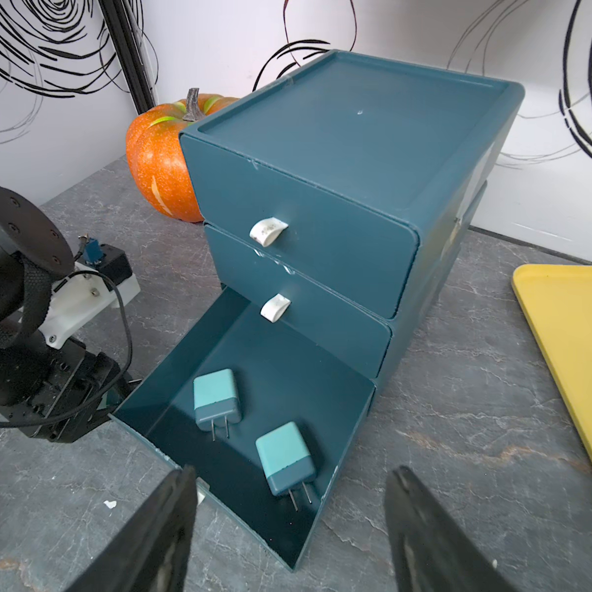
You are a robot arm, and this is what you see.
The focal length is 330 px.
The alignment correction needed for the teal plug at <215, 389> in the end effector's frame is 0.075 meters left and 0.135 meters down.
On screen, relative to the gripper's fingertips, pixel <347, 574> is lower.
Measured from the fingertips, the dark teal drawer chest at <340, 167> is 0.168 meters away.
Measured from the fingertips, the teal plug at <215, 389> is 0.245 meters away.
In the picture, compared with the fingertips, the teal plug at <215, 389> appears higher.
